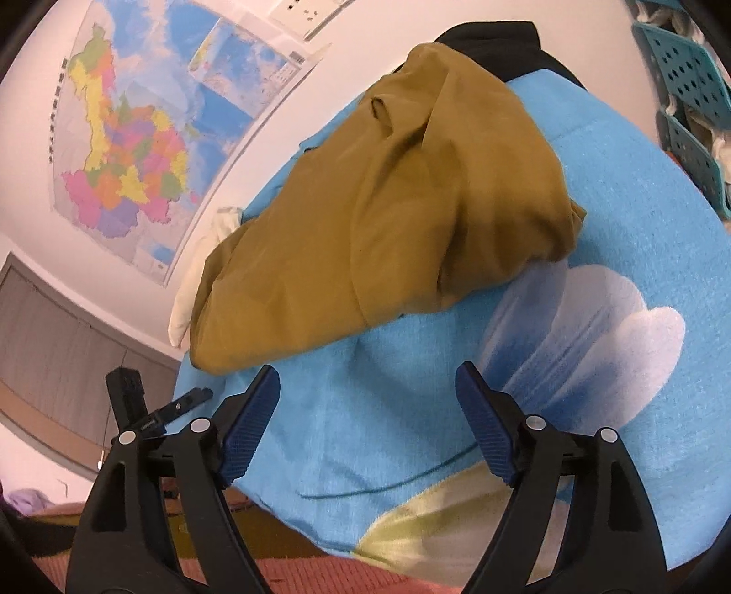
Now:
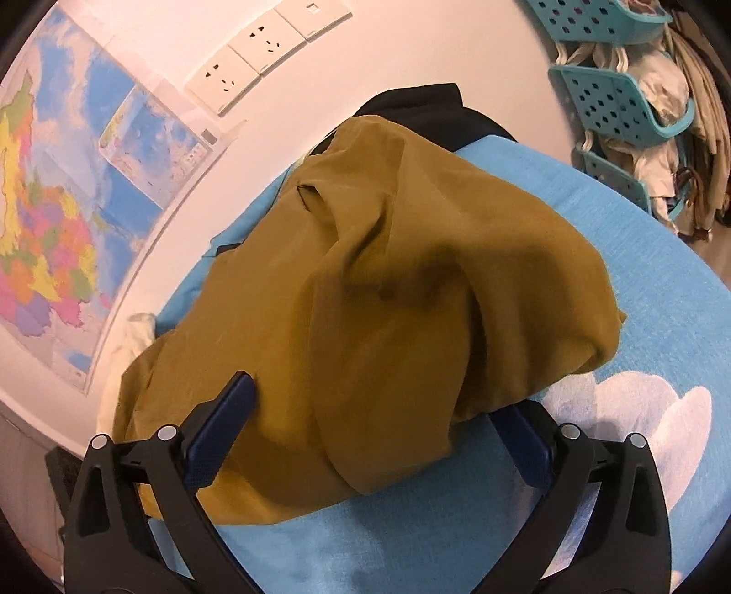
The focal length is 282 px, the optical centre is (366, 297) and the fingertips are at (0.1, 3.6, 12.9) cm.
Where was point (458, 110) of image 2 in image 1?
[522, 46]
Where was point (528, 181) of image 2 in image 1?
[560, 109]
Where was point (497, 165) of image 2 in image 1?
[538, 94]
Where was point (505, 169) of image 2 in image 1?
[544, 98]
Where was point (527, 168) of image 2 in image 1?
[564, 100]
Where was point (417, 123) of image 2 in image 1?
[479, 53]
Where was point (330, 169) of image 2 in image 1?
[399, 86]
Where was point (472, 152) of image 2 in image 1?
[520, 82]
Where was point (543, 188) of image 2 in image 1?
[571, 116]
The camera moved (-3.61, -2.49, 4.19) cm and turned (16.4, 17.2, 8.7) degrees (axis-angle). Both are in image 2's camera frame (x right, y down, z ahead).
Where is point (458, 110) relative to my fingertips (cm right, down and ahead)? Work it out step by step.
In image 1: (522, 46)
Lens distortion: too large to triangulate
Depth by eye: about 22.3 cm
Right of the camera: about 9.0 cm
Down from the camera: about -18.4 cm
Offset = (right, down, depth) - fingertips = (9.0, -18.4, 22.3) - (0.1, 3.6, 12.9) = (8.9, -22.0, 9.4) cm
Between the fingers? no
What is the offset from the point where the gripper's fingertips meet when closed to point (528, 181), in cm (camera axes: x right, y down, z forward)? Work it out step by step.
In image 1: (560, 109)
Lens distortion: too large to triangulate
Depth by eye: about 14.8 cm
Right of the camera: about 10.4 cm
Down from the camera: about -7.4 cm
Offset = (right, down, depth) - fingertips = (10.4, -7.4, 14.8) - (0.1, 3.6, 12.9) = (10.3, -11.0, 1.9) cm
Between the fingers? no
